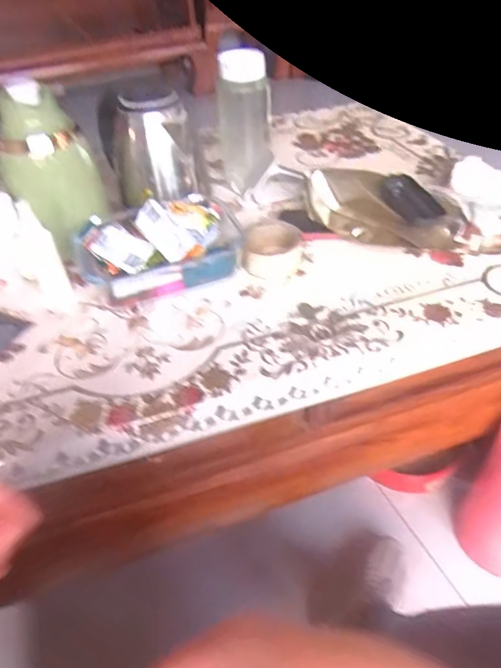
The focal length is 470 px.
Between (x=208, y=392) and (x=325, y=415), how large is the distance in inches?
8.26

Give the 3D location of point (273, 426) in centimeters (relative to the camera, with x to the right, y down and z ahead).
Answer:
(3.1, 12.7, 64.4)

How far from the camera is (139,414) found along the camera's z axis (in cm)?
50.0

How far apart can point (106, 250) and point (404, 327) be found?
0.390 metres

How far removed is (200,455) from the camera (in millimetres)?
614

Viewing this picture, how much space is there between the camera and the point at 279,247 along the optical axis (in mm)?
690

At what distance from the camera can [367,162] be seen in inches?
36.67

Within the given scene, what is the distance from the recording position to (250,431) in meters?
0.632

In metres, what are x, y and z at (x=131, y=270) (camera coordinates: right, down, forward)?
(-0.151, -0.082, 0.603)

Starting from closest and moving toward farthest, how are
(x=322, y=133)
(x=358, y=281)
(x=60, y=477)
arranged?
(x=60, y=477) → (x=358, y=281) → (x=322, y=133)

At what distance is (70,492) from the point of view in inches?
21.62

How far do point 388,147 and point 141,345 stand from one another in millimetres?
699

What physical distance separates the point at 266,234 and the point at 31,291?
35.1 cm

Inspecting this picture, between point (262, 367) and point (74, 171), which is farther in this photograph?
point (74, 171)

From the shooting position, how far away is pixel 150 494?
0.613m

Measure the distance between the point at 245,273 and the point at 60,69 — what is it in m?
2.323

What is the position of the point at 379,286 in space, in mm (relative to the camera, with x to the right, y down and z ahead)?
(174, -64, 636)

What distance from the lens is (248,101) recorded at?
775 mm

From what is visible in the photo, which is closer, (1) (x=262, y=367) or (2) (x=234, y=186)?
(1) (x=262, y=367)

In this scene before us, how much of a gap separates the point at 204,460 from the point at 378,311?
297 millimetres

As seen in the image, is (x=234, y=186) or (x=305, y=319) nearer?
(x=305, y=319)

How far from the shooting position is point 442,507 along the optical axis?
37.66 inches

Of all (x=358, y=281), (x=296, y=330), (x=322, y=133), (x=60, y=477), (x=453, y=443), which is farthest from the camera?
(x=322, y=133)
